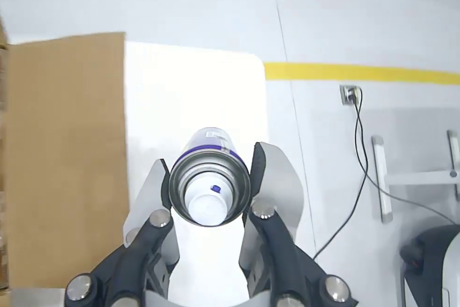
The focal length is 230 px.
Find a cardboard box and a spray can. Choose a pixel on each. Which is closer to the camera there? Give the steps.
Cardboard box: pixel (27, 126), depth ≈ 20.7 cm
Spray can: pixel (209, 182), depth ≈ 9.9 cm
Comparison: 9.9 < 20.7
Closer to the camera: spray can
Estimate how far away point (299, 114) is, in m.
1.20
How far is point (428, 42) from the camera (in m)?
1.59
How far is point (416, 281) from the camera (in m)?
1.12
